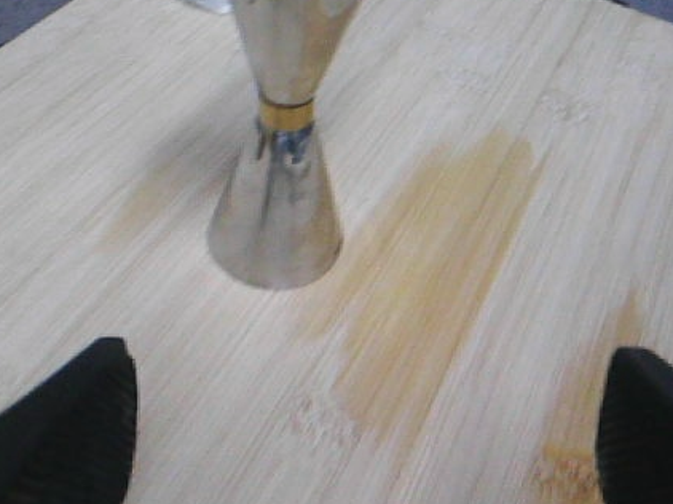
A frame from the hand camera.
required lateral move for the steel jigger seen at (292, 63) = left
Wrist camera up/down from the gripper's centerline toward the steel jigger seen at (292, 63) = up
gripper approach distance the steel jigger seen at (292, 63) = 0.081 m
